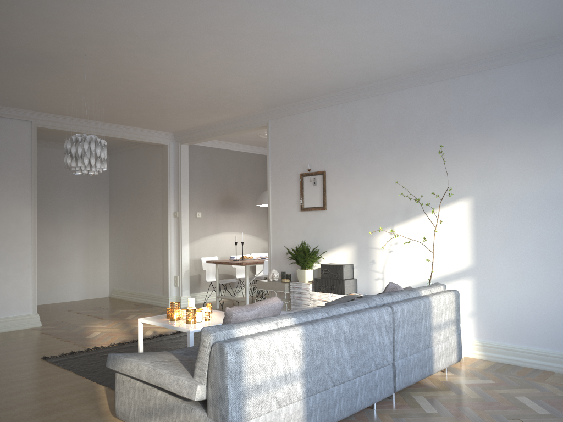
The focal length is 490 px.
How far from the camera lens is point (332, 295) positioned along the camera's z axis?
538 cm

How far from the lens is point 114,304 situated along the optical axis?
816cm

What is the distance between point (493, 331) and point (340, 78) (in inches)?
114

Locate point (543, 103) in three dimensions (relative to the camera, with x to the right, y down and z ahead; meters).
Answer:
(2.25, -0.99, 4.18)

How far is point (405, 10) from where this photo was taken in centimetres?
350

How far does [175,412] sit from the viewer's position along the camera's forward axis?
252 cm

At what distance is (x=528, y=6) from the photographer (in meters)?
3.47

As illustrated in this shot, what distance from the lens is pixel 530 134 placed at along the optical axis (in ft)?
13.9

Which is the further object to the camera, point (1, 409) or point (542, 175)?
point (542, 175)

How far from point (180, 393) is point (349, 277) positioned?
130 inches

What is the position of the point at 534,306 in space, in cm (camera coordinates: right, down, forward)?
(219, 76, 422)

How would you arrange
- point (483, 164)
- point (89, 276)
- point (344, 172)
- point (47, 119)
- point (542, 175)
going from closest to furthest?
point (542, 175), point (483, 164), point (344, 172), point (47, 119), point (89, 276)

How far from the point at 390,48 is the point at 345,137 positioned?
149cm

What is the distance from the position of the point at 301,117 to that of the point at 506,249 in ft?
9.47

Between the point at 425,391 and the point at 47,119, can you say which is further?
the point at 47,119

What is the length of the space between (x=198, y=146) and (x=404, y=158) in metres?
4.23

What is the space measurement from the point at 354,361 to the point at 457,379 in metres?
1.40

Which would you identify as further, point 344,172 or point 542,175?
point 344,172

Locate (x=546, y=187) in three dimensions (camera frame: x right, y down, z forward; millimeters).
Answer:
(2259, -265, 4161)

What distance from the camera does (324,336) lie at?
9.09ft

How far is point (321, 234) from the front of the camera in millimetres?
5832

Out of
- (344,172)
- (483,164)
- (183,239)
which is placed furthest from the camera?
(183,239)

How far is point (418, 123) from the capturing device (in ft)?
16.3
